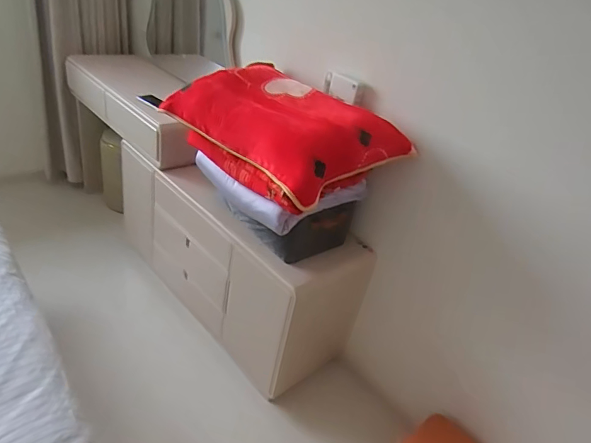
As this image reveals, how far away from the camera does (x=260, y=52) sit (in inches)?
74.13

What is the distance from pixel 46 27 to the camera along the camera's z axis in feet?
7.466

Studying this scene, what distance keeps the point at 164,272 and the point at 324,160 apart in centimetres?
115.7

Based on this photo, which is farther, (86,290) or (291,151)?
(86,290)

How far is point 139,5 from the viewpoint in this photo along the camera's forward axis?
7.804ft

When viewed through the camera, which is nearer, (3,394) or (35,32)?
(3,394)

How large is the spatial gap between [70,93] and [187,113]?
55.83 inches

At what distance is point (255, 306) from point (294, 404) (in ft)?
1.668

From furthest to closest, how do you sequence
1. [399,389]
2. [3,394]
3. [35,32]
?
[35,32] > [399,389] > [3,394]

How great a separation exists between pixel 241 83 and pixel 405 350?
48.51 inches

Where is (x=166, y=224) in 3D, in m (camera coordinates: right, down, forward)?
(-0.572, 0.013, 1.937)

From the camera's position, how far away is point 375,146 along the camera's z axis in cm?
130.0

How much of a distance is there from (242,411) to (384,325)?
72.6 centimetres

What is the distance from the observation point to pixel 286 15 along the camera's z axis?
1.800 m

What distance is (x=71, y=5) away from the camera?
7.409 feet

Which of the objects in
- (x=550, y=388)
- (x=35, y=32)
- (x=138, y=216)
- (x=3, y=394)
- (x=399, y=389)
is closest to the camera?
(x=3, y=394)

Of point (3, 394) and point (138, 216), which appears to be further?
point (138, 216)

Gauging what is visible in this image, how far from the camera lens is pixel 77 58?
2.367 meters

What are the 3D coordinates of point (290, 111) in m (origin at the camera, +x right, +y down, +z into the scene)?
(-0.014, -0.326, 1.292)

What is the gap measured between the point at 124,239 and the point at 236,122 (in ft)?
4.089

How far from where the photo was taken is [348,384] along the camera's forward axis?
1861 millimetres

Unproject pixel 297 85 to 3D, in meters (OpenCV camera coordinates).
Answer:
(0.005, -0.455, 1.462)

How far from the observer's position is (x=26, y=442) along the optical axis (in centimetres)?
89.9
